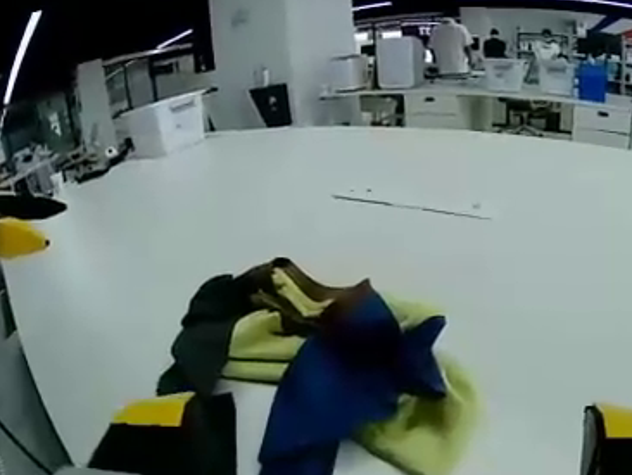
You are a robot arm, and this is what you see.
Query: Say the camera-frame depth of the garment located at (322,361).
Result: 27.2 centimeters
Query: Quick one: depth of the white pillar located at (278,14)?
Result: 252.1 centimeters
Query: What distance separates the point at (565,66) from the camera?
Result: 169.6 centimeters
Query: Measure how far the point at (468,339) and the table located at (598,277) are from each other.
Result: 19.1 centimeters
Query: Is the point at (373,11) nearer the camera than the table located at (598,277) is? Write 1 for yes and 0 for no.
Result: 0
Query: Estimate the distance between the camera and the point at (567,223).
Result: 43.8 centimeters
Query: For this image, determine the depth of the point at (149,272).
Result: 51.3 centimeters
